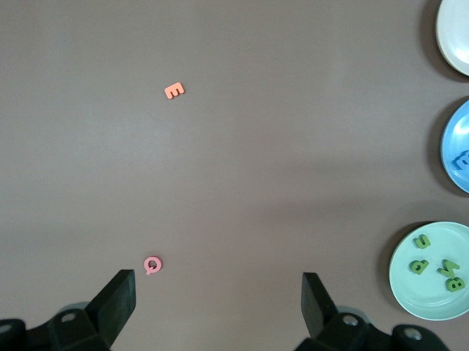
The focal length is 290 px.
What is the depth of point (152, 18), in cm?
50.7
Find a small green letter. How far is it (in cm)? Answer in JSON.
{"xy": [418, 266], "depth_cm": 55.7}
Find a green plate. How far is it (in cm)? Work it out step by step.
Location: (422, 289)
Edge pixels: (429, 224), (429, 319)
Size in pixels = 319 - 224 = 95 px
Physical size ≈ 19.2 cm
Distance from the camera = focal length * physical size / size in pixels = 290 * 19.2 / 95 = 58.6 cm
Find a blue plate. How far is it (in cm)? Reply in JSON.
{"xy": [455, 142], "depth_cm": 53.4}
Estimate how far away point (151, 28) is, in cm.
50.9
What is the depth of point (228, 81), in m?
0.52
